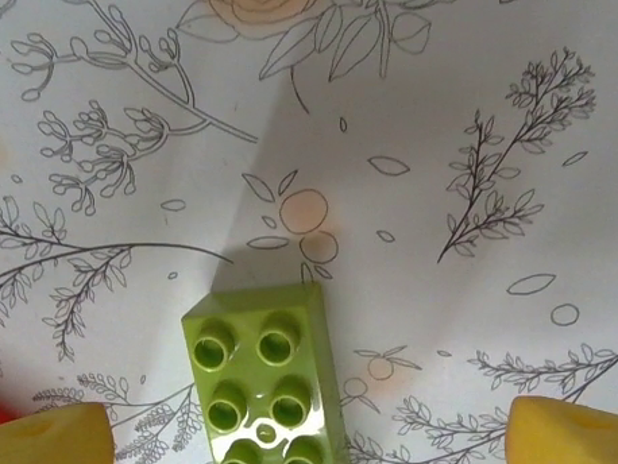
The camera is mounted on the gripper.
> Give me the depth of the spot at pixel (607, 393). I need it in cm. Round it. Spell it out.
Thirteen centimetres
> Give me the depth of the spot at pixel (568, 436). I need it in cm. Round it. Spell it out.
Seven centimetres
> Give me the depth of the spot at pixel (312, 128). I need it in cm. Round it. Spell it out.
Thirteen centimetres
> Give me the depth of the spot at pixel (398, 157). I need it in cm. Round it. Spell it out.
Thirteen centimetres
